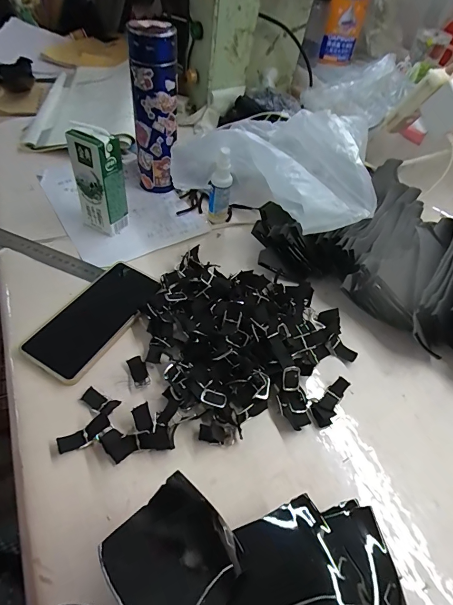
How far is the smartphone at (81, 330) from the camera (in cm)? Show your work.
Edges: (43, 369), (140, 272)
Real span across the view ≈ 16.2 cm
Apparent span = √((140 - 43)² + (369 - 272)²) = 137 px
Focal length ≈ 360 px
Depth = focal length · real span / apparent span = 360 · 16.2 / 137 = 42.6 cm
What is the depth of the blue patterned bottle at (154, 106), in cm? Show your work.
Edges: (152, 20), (152, 192)
Real span across the view ≈ 25.6 cm
Apparent span = 192 - 20 = 172 px
Depth = focal length · real span / apparent span = 360 · 25.6 / 172 = 53.6 cm
